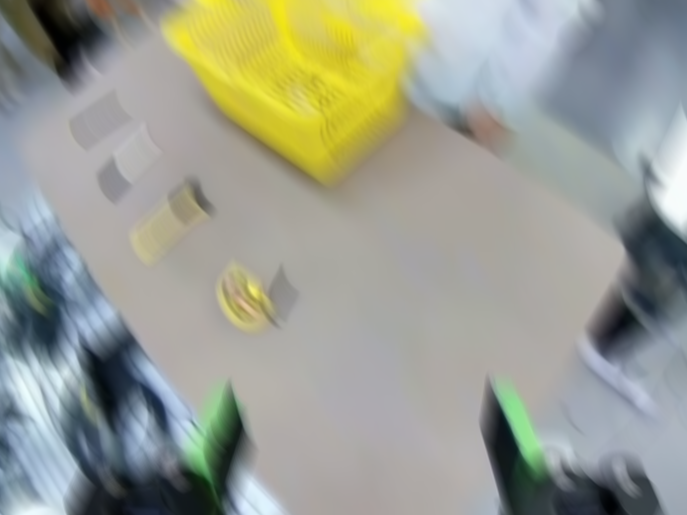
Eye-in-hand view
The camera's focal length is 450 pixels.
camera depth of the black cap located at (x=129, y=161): 0.753 metres
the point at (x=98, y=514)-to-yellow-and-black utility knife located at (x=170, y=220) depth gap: 0.602 metres
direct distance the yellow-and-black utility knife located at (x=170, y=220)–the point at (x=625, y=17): 2.919 metres
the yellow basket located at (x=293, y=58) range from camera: 0.816 metres
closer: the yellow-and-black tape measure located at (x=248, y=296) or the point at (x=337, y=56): the yellow-and-black tape measure located at (x=248, y=296)
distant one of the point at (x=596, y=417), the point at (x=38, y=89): the point at (x=38, y=89)
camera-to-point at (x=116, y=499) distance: 0.084 metres
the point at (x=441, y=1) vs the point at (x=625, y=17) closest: the point at (x=441, y=1)
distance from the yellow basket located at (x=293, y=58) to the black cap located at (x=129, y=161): 0.368 metres
